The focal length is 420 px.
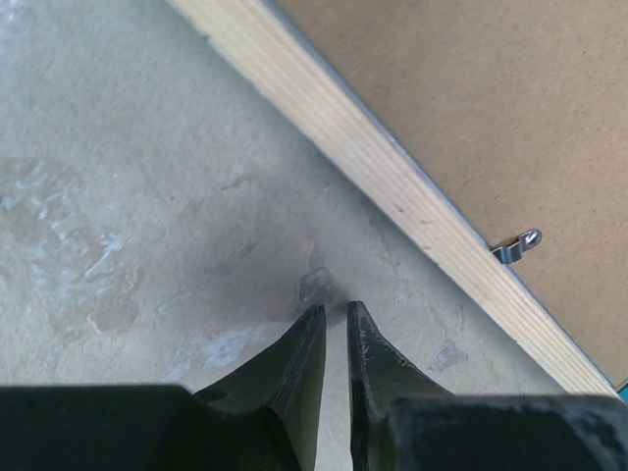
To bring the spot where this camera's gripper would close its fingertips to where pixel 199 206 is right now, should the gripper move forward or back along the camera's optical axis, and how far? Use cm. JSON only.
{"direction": "back", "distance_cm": 2.0}

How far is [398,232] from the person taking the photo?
0.464 ft

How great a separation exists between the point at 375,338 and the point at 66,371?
0.337 ft

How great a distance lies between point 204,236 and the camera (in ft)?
0.43

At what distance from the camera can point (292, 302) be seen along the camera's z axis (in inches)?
5.79

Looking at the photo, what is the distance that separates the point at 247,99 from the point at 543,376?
0.586 feet

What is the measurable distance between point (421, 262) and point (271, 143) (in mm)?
67

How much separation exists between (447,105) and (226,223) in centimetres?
7.3

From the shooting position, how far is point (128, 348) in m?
0.14

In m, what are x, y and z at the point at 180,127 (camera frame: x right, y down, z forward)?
(-0.035, -0.029, 0.117)

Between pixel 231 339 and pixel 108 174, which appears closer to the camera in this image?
pixel 108 174

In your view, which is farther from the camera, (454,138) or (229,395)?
(454,138)

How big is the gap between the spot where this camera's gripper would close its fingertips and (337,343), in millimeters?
18

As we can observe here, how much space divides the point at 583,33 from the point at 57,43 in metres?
0.13

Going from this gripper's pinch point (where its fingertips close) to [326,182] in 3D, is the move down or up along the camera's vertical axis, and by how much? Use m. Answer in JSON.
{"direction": "up", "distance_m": 0.043}

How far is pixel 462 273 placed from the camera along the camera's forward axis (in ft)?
0.44

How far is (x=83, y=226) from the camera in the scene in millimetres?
124

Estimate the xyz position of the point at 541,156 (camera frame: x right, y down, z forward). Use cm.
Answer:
(7.0, -2.5, 12.4)

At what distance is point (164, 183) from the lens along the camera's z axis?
12.3 centimetres

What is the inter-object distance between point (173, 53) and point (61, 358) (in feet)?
0.33

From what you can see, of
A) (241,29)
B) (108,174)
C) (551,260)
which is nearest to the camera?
(241,29)

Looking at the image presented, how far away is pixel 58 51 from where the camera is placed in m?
0.11

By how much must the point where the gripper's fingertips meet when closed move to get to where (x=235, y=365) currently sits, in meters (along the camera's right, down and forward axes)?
(-0.036, 0.020, 0.006)

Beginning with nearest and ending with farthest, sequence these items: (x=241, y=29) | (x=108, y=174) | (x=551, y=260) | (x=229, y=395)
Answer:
1. (x=229, y=395)
2. (x=241, y=29)
3. (x=108, y=174)
4. (x=551, y=260)

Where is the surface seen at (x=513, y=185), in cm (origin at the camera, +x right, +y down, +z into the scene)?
(6.3, -1.6, 12.7)

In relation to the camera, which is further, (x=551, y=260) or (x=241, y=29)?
(x=551, y=260)

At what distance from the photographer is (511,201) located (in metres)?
0.13
